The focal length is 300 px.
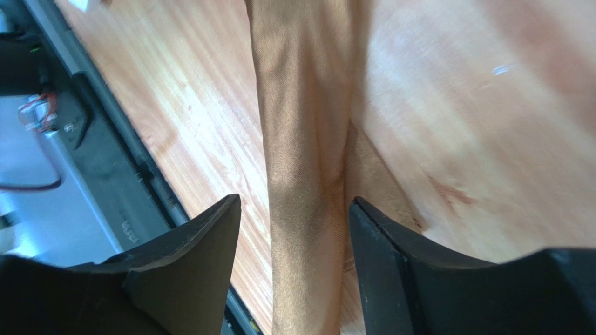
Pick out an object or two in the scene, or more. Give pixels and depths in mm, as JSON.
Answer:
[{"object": "strip", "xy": [301, 104], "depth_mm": 166}]

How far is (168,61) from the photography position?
0.24m

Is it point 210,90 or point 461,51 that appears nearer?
point 461,51

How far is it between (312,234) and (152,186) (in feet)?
0.69

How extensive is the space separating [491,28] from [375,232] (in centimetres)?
10.1

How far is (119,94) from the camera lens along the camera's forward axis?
0.966 feet

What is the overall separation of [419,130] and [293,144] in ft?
0.22

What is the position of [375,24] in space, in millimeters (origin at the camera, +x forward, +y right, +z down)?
(148, 40, -70)

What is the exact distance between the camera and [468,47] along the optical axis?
130 mm

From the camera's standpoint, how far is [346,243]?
19.1cm

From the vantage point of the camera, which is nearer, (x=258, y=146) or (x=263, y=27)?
(x=263, y=27)

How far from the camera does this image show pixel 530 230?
0.439ft

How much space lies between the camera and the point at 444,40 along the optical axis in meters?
0.13

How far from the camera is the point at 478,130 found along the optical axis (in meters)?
0.14

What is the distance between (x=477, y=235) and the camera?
147 millimetres

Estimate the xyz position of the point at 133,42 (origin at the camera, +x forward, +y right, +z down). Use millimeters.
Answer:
(261, -141, -109)

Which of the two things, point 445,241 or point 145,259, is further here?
point 445,241

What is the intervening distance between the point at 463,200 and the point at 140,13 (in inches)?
10.73
